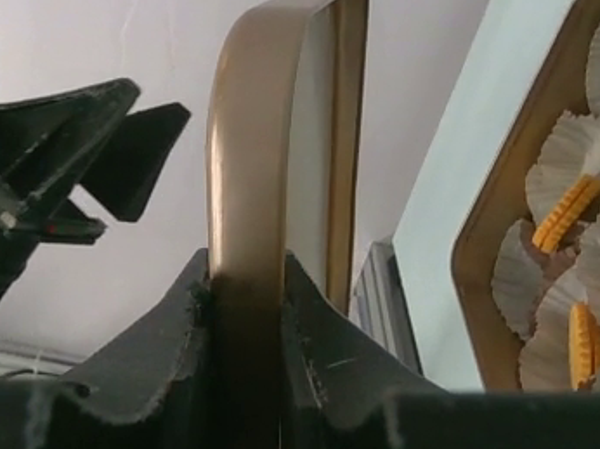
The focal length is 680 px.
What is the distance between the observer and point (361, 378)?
80 millimetres

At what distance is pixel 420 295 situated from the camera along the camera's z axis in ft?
2.08

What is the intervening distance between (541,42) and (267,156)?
1.480ft

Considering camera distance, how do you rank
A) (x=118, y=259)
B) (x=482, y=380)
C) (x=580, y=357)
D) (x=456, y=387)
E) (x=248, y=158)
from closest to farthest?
(x=248, y=158) → (x=580, y=357) → (x=482, y=380) → (x=456, y=387) → (x=118, y=259)

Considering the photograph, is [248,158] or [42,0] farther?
[42,0]

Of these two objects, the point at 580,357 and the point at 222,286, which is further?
the point at 580,357

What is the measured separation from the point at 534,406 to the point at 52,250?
856 mm

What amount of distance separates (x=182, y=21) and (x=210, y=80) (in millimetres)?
69

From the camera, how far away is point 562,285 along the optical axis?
14.75 inches

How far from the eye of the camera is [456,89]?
0.66m

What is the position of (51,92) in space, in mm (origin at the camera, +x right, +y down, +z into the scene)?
(-270, -143, 711)

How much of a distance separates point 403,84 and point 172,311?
0.64 meters

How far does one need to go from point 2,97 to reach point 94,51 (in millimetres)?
122

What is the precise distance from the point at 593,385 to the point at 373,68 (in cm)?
45.9

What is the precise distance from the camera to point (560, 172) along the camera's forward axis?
1.266 feet

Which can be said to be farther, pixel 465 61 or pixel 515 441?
pixel 465 61

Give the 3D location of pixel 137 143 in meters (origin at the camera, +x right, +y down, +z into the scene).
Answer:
(-0.095, -0.048, 0.390)

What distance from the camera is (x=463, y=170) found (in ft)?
1.94

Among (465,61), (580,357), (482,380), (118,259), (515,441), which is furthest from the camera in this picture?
(118,259)

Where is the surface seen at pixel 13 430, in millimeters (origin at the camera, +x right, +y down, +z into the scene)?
(-14, 10, 33)

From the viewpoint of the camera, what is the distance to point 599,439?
35 mm

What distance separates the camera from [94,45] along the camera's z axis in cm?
68.4

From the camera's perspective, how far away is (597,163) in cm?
36.2
